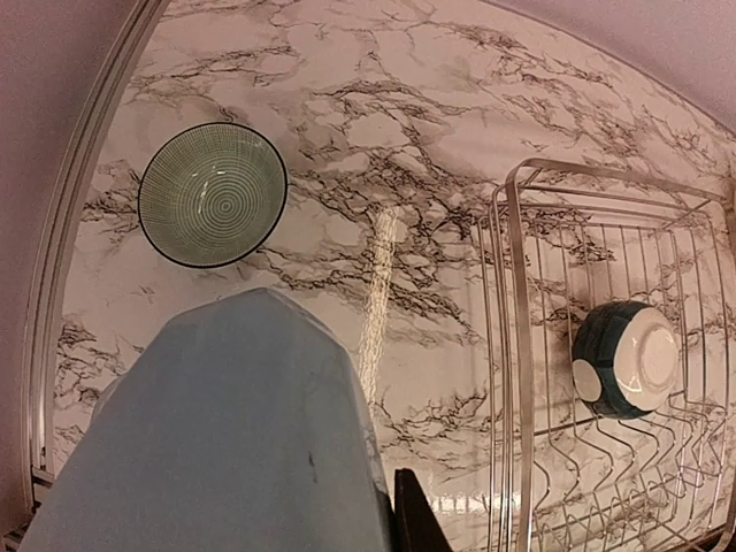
So which is further, the surface at (x=190, y=260) or the surface at (x=179, y=25)?
the surface at (x=179, y=25)
What distance separates the surface at (x=436, y=340) from the camera? Roughly is fine.
328 mm
How far is the surface at (x=674, y=352) from where the picture was taken? Roughly is fine.
271 mm
From this vantage point, how far off is the surface at (x=337, y=170)? Roughly is fine.
333 mm
Estimate the distance between the camera and the surface at (x=664, y=324). Roughly is fine.
276 mm
At what distance from the camera does the surface at (x=376, y=121) appear? Roughly is fine.
346 mm
